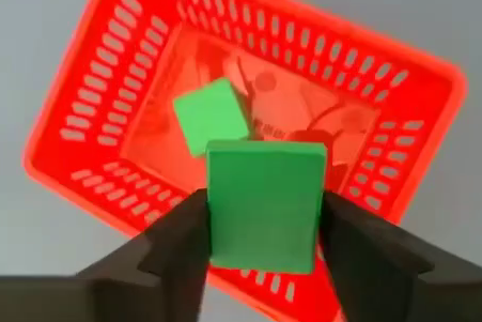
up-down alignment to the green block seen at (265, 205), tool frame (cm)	1 up
